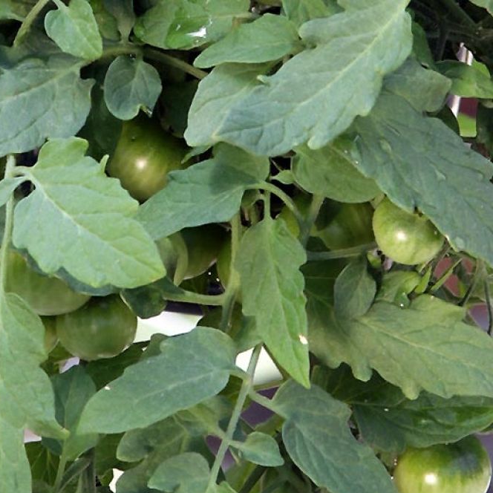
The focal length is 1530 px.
How far is the green stem at [236, 413] from me, looking through this camera, in mm?
Roughly 544 mm from the viewpoint.
The point at [276, 252] — depth, in mm?
About 518 mm from the camera.
What depth does the camera see the point at [33, 123] at, in mm?
Its depth is about 542 mm.
What depth would a depth sensor at the camera report for the point at [399, 304], in mm?
The depth is 563 mm.
